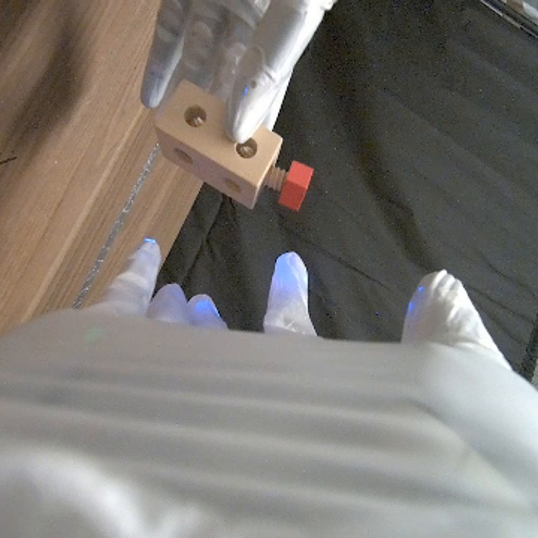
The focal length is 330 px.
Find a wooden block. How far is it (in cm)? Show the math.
Pixel: (199, 148)
Opposite edges: (162, 110), (266, 174)
Span in the image = √((266 − 162)² + (174 − 110)²) = 122 px
Actual span ≈ 6.4 cm
Depth = focal length × actual span / span in the image = 330 × 6.4 / 122 = 17.3 cm
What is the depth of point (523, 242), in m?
0.772
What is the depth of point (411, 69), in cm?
81.7
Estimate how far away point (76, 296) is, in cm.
39.0
